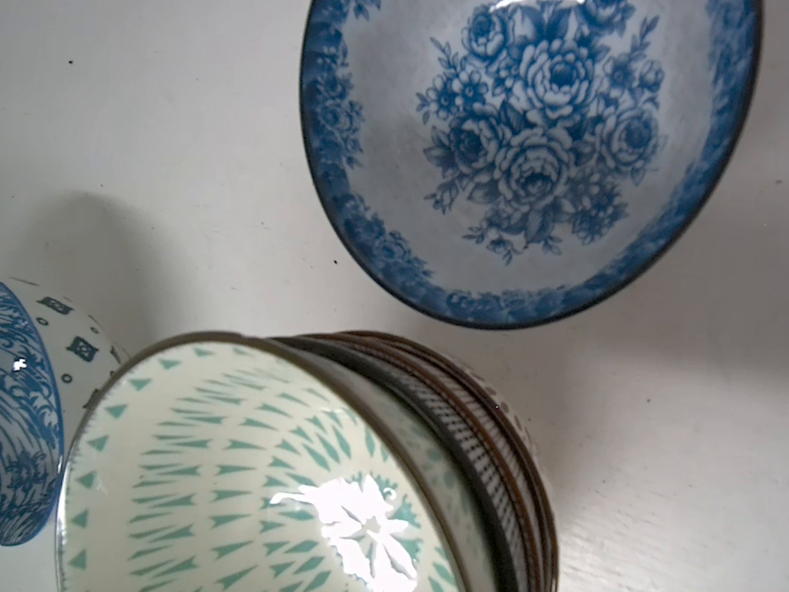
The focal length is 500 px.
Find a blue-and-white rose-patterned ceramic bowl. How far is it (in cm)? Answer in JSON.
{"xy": [530, 75], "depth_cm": 16.2}
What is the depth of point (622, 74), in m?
0.150
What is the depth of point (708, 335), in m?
0.160
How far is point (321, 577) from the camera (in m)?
0.157
